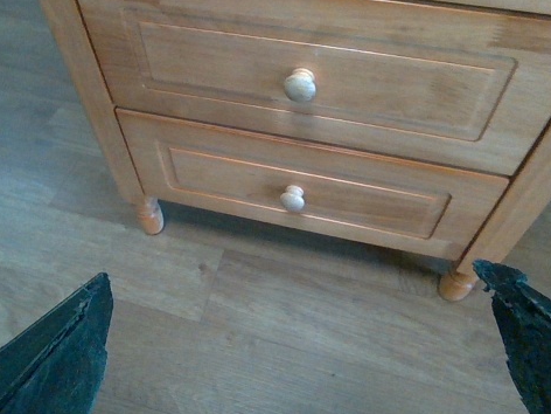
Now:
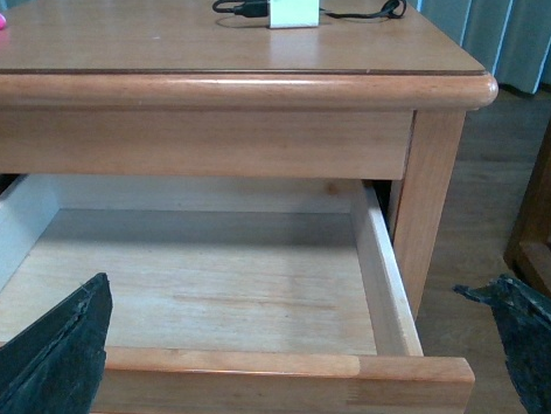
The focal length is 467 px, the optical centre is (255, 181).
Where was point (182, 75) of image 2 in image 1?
out of view
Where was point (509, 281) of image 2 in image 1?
on the gripper
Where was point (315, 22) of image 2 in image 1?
out of view
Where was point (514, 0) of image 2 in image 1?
out of view
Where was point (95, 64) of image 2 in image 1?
out of view
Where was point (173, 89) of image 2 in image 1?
out of view
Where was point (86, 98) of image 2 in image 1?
out of view
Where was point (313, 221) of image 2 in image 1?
hidden
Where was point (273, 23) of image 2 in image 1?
out of view
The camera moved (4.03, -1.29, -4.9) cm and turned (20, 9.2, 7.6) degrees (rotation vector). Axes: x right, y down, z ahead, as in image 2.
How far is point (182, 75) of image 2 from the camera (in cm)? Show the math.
Same point in image 1: out of view, so can't triangulate
Depth by eye ≈ 33.6 cm
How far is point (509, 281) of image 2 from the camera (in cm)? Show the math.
Same point in image 1: it moves with the camera, so can't triangulate
Depth by eye ≈ 9.3 cm
